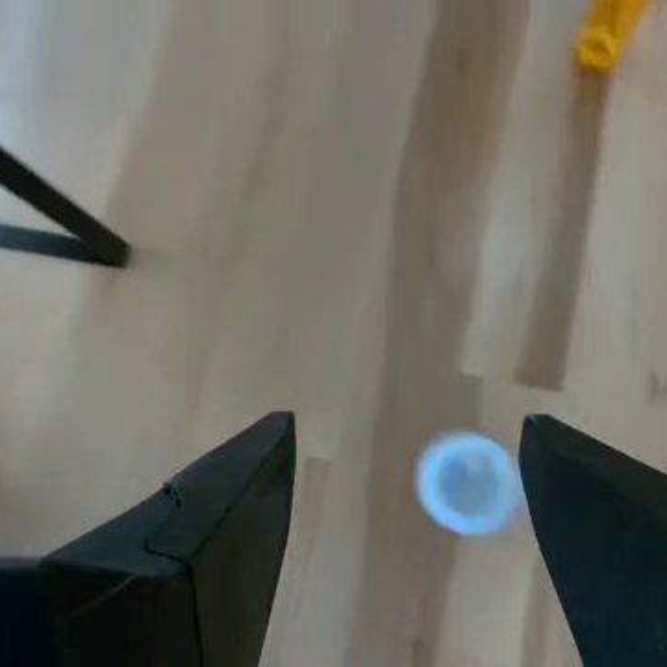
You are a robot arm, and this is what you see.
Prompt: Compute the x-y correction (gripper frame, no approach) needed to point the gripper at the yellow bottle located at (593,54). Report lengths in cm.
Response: Right by 9.4 cm; up by 8.5 cm.

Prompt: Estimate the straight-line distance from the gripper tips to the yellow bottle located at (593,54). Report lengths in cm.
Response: Approximately 24.2 cm.

